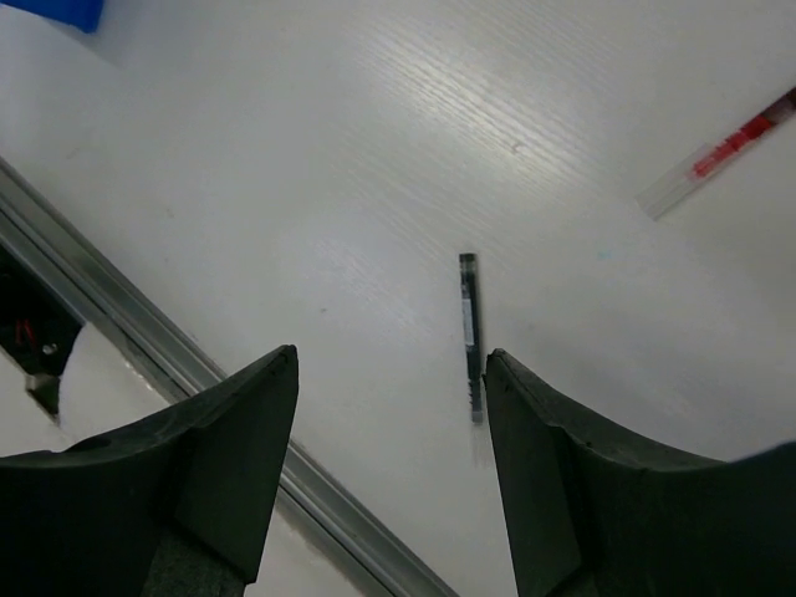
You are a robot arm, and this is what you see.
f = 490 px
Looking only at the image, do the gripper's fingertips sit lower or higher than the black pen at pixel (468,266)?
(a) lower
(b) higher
(a)

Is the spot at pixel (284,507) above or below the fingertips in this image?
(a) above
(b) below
(b)

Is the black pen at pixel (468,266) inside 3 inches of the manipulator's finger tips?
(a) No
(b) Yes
(a)

